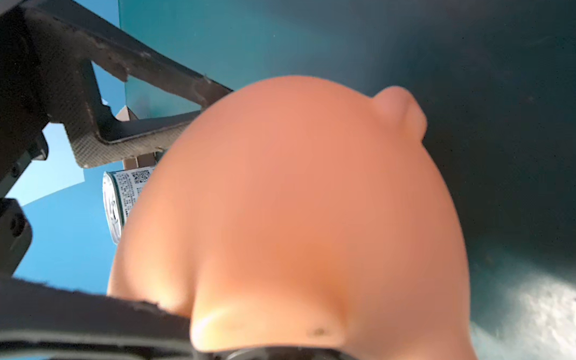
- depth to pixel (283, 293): 7.2 centimetres
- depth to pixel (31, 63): 13.2 centimetres
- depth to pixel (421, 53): 13.4 centimetres
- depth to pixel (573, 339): 10.9 centimetres
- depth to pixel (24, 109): 13.3 centimetres
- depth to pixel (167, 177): 9.1 centimetres
